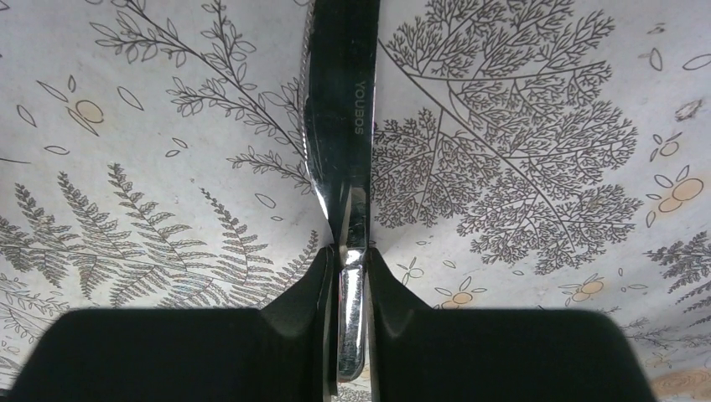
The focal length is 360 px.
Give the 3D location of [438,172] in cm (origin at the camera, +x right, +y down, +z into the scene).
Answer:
(2.8, -1.1, 12.3)

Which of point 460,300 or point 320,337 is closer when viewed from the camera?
point 320,337

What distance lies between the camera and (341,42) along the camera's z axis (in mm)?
95

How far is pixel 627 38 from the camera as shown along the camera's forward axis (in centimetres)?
9.5

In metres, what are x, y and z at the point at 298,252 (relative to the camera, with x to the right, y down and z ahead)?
(-0.024, 0.020, 0.149)

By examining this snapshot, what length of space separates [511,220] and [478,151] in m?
0.038

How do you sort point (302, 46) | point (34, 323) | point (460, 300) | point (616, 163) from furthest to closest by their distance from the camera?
point (460, 300) > point (616, 163) > point (302, 46) > point (34, 323)

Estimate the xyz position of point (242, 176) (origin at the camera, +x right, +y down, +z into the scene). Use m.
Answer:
(-0.039, -0.010, 0.123)

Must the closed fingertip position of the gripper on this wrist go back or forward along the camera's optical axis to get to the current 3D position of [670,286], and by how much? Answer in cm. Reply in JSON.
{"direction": "forward", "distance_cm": 2.0}

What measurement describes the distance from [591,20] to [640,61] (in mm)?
21

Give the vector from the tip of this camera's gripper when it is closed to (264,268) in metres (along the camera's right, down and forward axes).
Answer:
(-0.038, 0.009, 0.006)

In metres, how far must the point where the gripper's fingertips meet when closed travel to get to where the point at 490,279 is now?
0.066

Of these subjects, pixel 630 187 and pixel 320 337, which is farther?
pixel 630 187

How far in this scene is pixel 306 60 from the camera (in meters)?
0.098

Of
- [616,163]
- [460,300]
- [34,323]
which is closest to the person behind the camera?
[34,323]

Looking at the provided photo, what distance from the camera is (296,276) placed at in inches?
6.26

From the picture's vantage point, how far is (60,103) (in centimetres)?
10.4

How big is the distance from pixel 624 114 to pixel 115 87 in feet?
0.496

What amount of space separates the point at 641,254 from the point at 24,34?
226 millimetres

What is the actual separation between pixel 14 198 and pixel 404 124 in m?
0.140

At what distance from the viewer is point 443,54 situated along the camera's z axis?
0.097 metres

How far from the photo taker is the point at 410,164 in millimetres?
121

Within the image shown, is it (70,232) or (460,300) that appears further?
(460,300)

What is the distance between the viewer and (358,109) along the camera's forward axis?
0.350 ft

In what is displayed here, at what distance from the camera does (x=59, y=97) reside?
0.103 metres

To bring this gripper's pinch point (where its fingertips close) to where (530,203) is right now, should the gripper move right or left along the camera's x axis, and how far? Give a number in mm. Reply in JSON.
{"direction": "right", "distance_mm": 66}

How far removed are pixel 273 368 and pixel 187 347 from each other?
22mm
